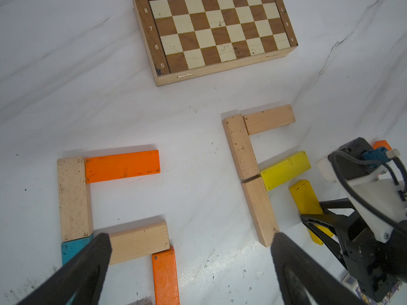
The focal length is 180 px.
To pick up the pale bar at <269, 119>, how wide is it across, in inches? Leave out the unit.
1.2
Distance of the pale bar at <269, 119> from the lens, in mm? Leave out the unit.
278
